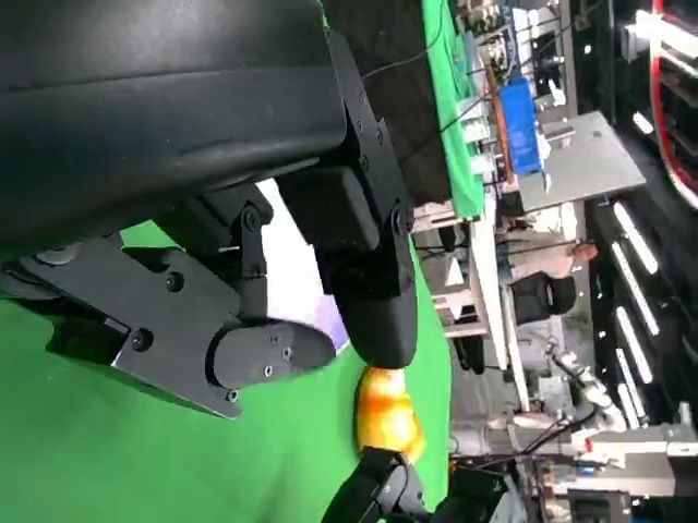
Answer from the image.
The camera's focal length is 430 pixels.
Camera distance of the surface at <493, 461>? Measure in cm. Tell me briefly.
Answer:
The depth of the surface at <493, 461> is 260.2 cm.
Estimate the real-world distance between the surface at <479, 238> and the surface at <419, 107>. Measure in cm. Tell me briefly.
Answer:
The distance of the surface at <479, 238> from the surface at <419, 107> is about 55.2 cm.
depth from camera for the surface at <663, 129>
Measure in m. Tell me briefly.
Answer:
Looking through the camera, the surface at <663, 129> is about 4.987 m away.
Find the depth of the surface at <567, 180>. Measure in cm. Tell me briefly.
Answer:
The surface at <567, 180> lies at roughly 137.5 cm from the camera.
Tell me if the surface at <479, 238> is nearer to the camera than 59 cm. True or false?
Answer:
false
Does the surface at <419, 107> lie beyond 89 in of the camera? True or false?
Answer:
false
